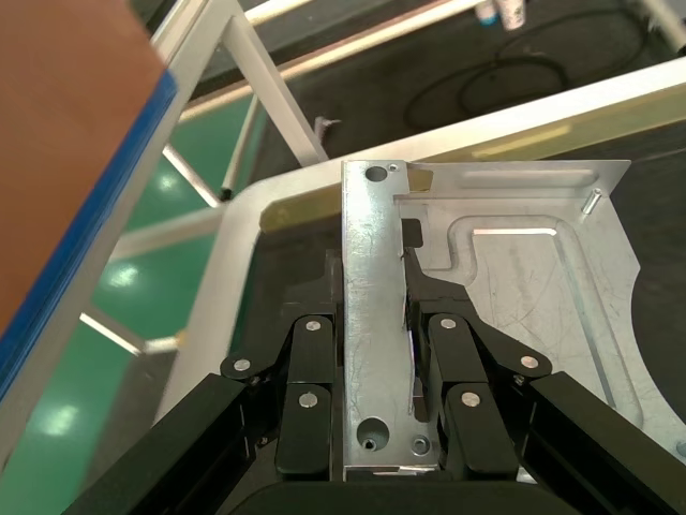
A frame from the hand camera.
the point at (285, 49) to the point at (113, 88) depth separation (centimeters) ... 63.9
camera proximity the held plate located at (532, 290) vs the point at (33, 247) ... point at (33, 247)
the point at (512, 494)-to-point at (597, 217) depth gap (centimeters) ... 13.6
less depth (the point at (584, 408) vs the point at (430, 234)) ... point at (584, 408)
